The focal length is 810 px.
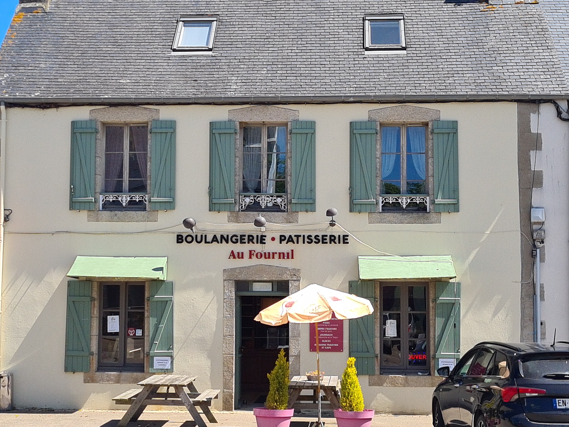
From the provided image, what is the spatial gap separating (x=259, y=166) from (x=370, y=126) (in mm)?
1773

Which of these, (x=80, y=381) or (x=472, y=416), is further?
(x=80, y=381)

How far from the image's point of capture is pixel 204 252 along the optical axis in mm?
12017

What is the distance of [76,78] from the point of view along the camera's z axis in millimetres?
12590

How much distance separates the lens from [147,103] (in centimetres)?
1219

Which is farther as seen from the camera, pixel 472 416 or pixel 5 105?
pixel 5 105

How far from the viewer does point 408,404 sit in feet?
38.5

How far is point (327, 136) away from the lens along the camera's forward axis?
12118 millimetres

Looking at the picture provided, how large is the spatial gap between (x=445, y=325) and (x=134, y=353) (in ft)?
15.1

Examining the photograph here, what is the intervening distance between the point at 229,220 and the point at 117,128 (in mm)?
2331

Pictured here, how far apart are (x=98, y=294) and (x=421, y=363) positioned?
4914 mm

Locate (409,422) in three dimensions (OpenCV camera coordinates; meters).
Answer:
(1.70, 2.85, 11.08)

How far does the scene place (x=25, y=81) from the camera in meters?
12.5

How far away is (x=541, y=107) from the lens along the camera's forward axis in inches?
471

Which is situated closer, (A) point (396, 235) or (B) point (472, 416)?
(B) point (472, 416)

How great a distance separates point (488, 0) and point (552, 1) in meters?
1.56

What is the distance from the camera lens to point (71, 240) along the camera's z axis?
12.1m

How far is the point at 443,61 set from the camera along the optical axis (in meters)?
12.7

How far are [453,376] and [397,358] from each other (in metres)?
2.50

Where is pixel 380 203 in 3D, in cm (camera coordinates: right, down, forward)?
(142, -14, 1202)

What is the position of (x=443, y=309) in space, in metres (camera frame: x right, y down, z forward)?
(2.28, 1.38, 11.72)
